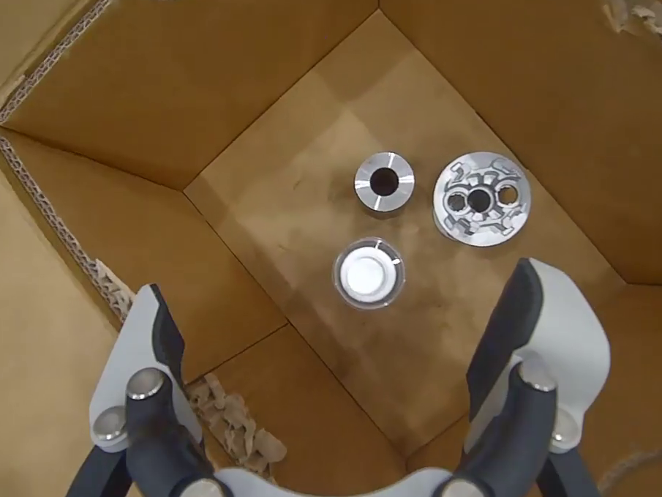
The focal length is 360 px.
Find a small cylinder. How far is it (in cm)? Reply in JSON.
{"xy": [384, 181], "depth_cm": 22.7}
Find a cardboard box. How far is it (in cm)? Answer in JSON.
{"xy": [182, 52], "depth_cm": 18.6}
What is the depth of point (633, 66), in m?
0.14
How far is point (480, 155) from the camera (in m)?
0.21
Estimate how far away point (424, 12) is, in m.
0.23
